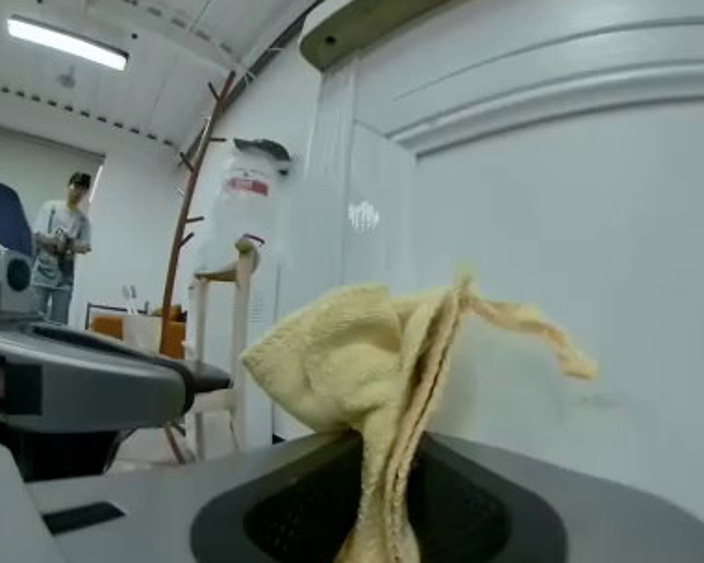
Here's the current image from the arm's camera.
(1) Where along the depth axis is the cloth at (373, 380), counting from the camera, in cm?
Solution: Looks like 9.4 centimetres.
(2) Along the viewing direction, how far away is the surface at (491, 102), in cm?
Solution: 12.3 centimetres from the camera.
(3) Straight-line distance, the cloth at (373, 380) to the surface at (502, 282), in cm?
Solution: Just about 7.0 centimetres.
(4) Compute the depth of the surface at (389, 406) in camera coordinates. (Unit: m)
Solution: Close to 0.089 metres.
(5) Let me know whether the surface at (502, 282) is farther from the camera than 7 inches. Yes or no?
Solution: No
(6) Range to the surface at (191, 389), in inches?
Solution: Its depth is about 4.6 inches.
